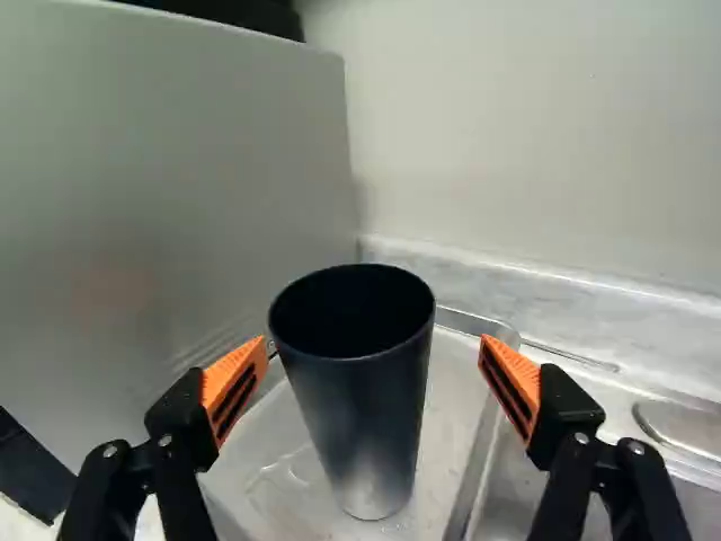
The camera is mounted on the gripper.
<question>camera to the dark cup at 357,416 distance pls
A. 20.8 centimetres
B. 12.2 centimetres</question>
<answer>B</answer>
<question>Along the viewing direction, how far away is the shallow metal tray at 445,396?
A. 28.2 centimetres
B. 13.9 centimetres</question>
<answer>A</answer>
<question>I'm trying to figure out if pixel 541,242 or pixel 301,38 is closer to the camera. Which?
A. pixel 541,242
B. pixel 301,38</question>
<answer>B</answer>
<question>Measure the dark cup at 357,416 to pixel 301,38, straight line.
A. 59.7 centimetres
B. 34.8 centimetres
C. 175.1 centimetres
D. 102.2 centimetres</question>
<answer>B</answer>
